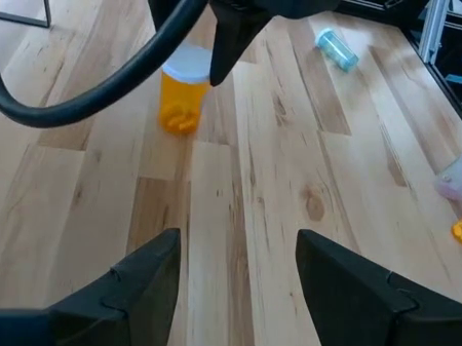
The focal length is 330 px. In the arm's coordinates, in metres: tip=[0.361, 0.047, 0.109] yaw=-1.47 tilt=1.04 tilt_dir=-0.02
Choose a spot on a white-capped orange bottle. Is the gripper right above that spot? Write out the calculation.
White-capped orange bottle: at (186, 67)
Going straight down, the gripper lands at: (189, 342)
Error right in the picture ≈ -0.022 m
Error up in the picture ≈ 0.182 m
Picture right, in the arm's axes = (cos(yaw), sin(yaw)) = (cos(-1.47), sin(-1.47)) = (0.101, -0.995)
Picture up, in the arm's axes = (-sin(yaw), cos(yaw)) = (0.995, 0.101)
Move = error right × picture right + error up × picture up = -0.022 × (0.101, -0.995) + 0.182 × (0.995, 0.101) = (0.179, 0.040) m
Target = tip + move = (0.361, 0.047) + (0.179, 0.040) = (0.540, 0.087) m
Distance to move = √(0.179² + 0.040²) = 0.183 m
Lined up (within 0.02 m)? 0.183 ≥ 0.02, so no
